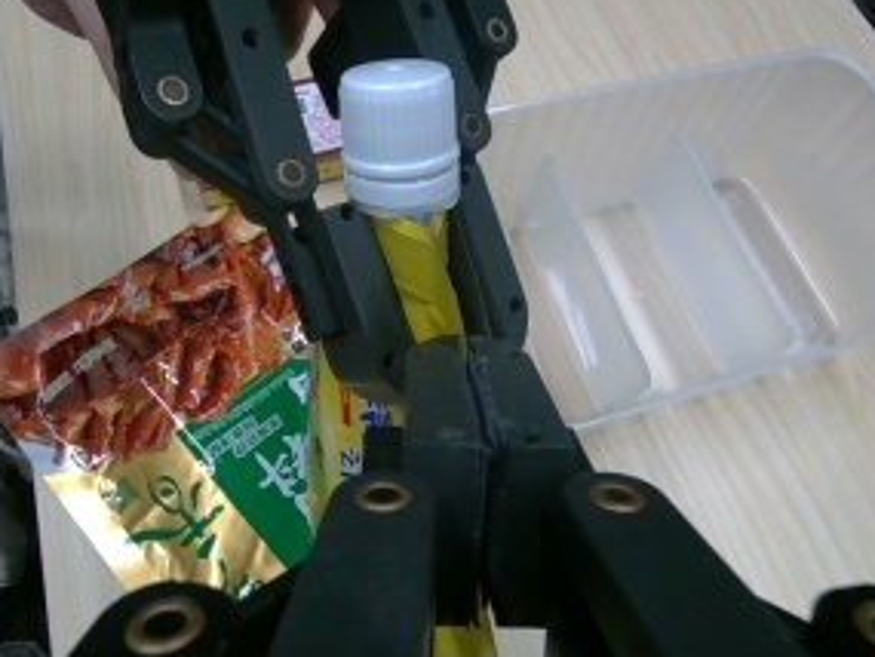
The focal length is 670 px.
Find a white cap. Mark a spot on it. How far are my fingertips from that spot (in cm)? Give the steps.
Where the fingertips would meet: at (456, 400), depth ≈ 11.2 cm
White cap: at (394, 93), depth ≈ 11.5 cm
Forward = object depth − fingertip depth = 11.5 − 11.2 = 0.3 cm
Right of the fingertips ≈ -1.0 cm
Down from the fingertips ≈ -5.3 cm
Total distance = √(forward² + right² + down²) = √(0.3² + (-1.0)² + (-5.3)²) = 5.4 cm
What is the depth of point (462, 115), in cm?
13.8
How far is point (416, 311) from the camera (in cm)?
13.1
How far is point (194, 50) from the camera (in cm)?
12.0
